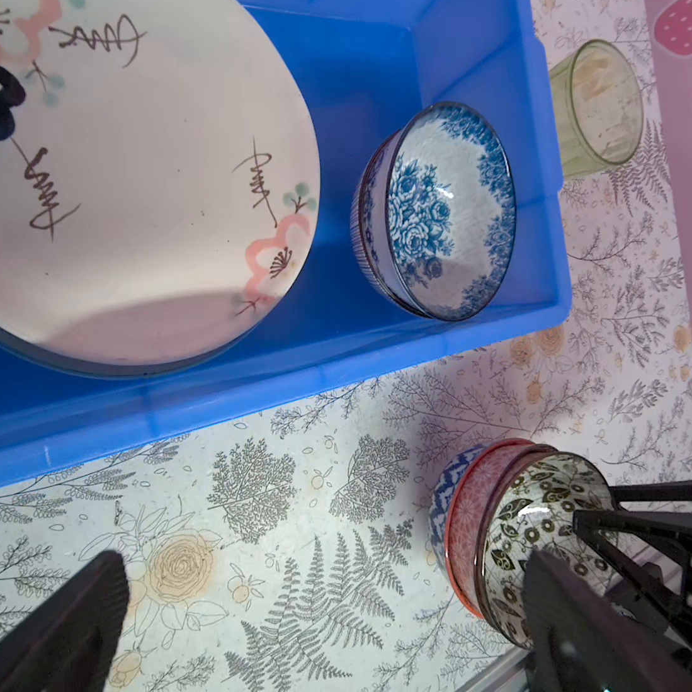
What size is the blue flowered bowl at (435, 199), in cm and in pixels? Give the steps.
Actual span ~ 11.6 cm
Opposite edges: (418, 314), (453, 102)
Span in the image = sqrt((453 - 418)**2 + (314 - 102)**2) = 215 px
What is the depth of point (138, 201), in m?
0.23
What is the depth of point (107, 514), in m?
0.25
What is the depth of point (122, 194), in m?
0.22
